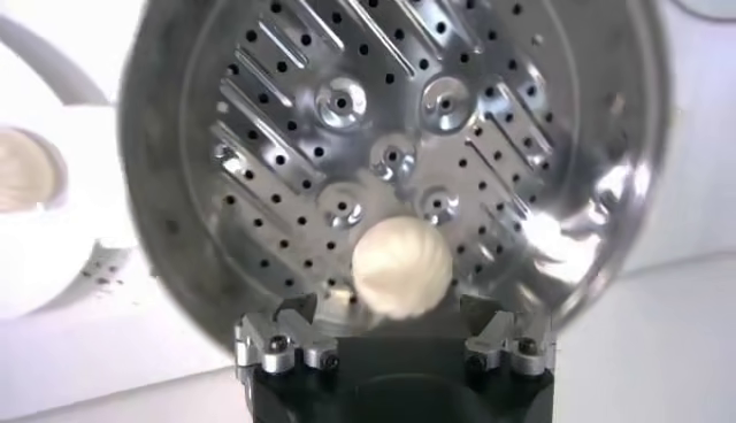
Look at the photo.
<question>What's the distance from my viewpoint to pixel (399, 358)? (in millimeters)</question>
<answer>149 mm</answer>
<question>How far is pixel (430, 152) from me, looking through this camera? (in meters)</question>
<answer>0.28 m</answer>
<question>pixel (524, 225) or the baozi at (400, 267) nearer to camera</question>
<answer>the baozi at (400, 267)</answer>
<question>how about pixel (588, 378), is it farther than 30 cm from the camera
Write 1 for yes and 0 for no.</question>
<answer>1</answer>
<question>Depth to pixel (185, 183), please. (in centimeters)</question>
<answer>25 cm</answer>
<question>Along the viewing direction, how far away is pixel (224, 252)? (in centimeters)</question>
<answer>28 cm</answer>
